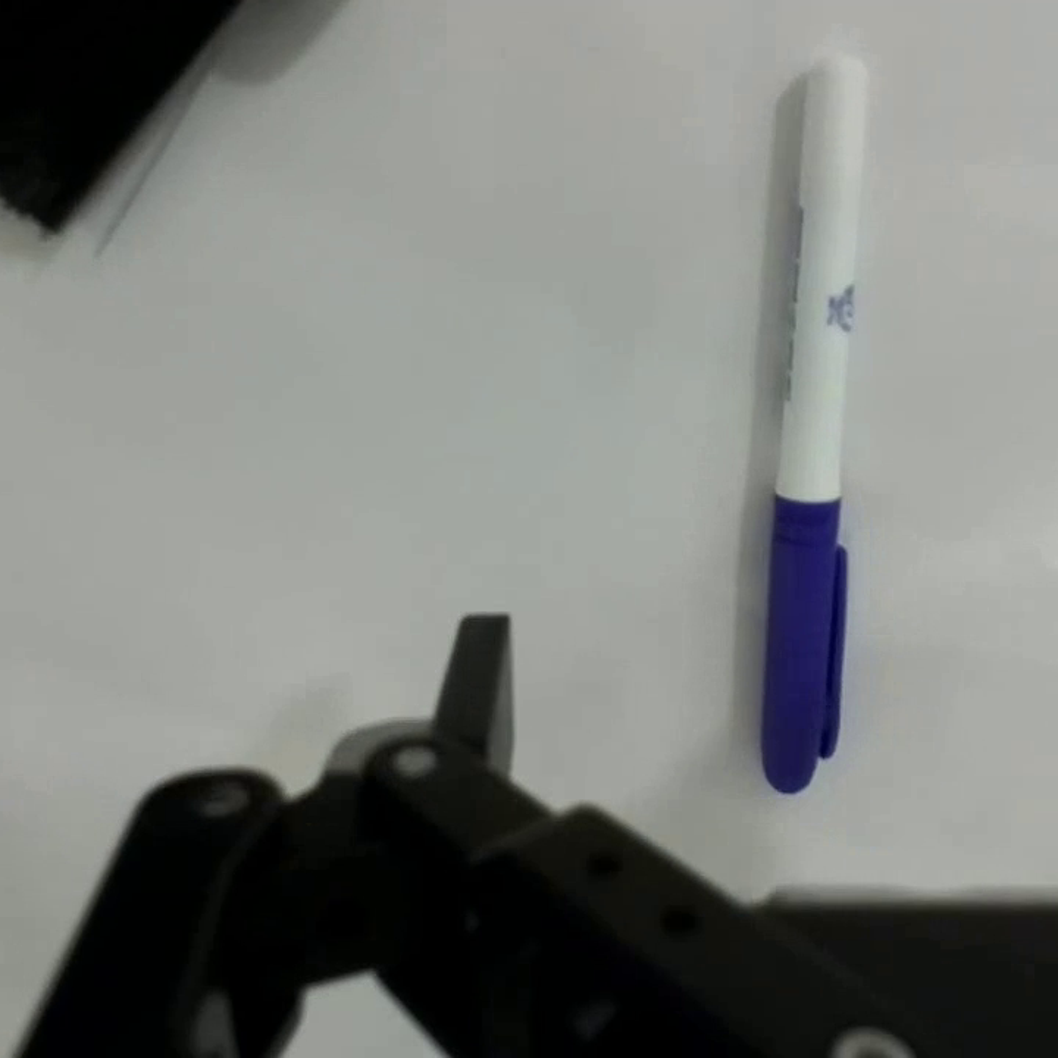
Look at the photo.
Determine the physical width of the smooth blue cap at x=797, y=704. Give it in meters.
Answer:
0.017 meters.
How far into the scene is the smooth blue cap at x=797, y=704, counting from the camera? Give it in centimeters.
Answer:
21.9 centimeters.
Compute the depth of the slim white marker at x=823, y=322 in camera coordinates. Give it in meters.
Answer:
0.196 meters.
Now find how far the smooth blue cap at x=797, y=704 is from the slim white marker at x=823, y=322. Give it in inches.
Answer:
3.0 inches.
